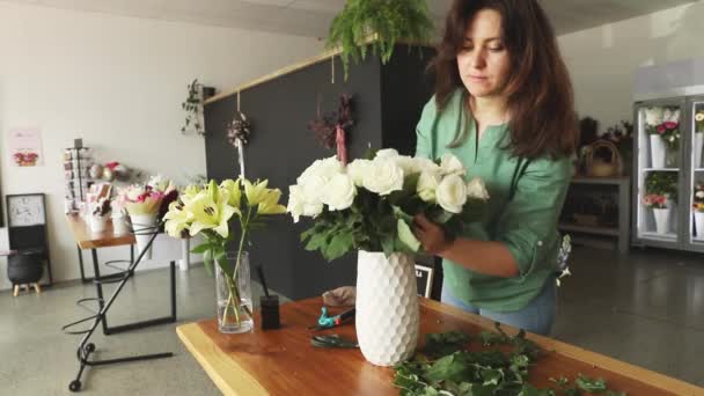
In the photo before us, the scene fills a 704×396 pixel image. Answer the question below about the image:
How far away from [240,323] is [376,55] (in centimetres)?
196

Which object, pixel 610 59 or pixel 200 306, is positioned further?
pixel 610 59

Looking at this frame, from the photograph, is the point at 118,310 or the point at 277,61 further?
the point at 277,61

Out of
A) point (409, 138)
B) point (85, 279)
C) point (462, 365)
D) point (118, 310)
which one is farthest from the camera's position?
point (85, 279)

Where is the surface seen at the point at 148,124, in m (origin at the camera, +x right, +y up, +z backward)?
(-2.23, 0.81, -5.46)

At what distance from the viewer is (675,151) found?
5.45m

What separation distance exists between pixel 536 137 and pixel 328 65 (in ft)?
7.55

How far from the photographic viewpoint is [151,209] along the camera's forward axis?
279 cm

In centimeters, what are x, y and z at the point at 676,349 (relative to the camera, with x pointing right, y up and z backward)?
(198, -92, -303)

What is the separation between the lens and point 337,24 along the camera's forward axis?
2.51 meters

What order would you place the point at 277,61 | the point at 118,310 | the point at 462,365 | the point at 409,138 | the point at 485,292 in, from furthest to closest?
the point at 277,61 → the point at 118,310 → the point at 409,138 → the point at 485,292 → the point at 462,365

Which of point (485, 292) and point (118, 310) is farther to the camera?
point (118, 310)

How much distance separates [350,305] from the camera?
1330mm

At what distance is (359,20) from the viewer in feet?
7.91

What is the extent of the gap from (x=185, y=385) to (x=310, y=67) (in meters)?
2.14

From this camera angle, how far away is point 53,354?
10.5ft

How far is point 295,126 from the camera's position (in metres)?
3.70

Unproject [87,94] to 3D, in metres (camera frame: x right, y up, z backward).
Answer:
(-2.74, 1.07, -5.15)

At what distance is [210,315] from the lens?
12.8 feet

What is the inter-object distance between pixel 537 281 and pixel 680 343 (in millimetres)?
2554

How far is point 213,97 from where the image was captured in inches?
211

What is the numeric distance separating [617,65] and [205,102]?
523cm

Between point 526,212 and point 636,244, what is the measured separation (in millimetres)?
5448
